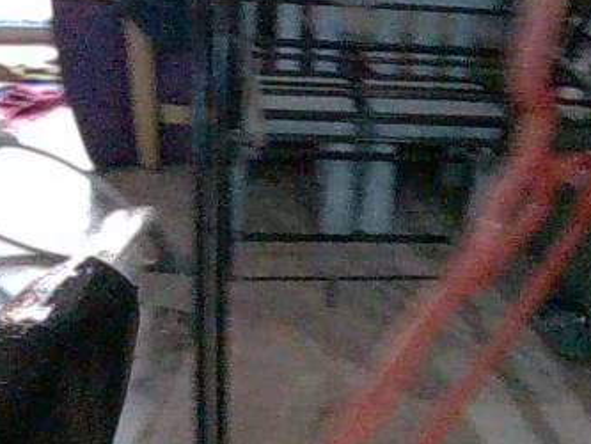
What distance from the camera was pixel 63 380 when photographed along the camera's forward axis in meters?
0.072

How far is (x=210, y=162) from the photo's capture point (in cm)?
74.8

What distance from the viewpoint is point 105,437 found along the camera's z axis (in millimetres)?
88

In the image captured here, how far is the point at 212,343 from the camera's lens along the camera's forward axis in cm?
79.0

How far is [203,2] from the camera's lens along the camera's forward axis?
708mm

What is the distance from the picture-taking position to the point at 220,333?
2.608ft

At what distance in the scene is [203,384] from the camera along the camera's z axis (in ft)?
2.615
